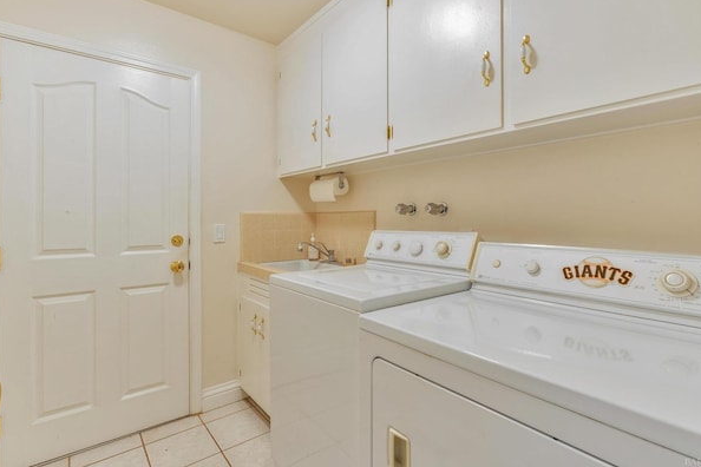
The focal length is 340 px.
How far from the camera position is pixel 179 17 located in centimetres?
199

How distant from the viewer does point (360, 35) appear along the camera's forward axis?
1632 mm

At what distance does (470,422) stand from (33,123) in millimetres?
2178

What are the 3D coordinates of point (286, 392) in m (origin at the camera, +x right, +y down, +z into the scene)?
(-0.25, 0.61, 1.31)

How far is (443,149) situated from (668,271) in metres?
0.83

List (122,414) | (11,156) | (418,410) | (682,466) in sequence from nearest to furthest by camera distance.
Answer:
(682,466)
(418,410)
(11,156)
(122,414)

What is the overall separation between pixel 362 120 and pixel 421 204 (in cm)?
53

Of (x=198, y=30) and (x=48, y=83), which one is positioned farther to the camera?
(x=198, y=30)

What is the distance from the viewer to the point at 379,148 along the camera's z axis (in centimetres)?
156

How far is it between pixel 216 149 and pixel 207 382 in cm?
148

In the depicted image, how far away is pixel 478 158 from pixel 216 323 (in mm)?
1827

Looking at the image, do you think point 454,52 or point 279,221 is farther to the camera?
point 279,221

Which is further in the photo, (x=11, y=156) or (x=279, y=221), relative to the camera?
(x=279, y=221)

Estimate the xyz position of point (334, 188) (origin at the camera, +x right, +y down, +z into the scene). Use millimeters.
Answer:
(-100, -284, 2083)

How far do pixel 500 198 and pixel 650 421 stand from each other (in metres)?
1.09

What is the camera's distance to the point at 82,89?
1.70 metres

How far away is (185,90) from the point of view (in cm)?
200

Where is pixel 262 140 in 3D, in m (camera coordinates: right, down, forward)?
(-0.61, -0.65, 2.33)

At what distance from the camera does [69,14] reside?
1670 mm

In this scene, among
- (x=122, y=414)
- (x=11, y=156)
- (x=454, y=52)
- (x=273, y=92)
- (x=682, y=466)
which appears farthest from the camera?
(x=273, y=92)

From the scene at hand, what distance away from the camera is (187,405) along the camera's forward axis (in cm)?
204

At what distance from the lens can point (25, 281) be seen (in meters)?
1.60

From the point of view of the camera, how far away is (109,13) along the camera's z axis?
5.83 feet
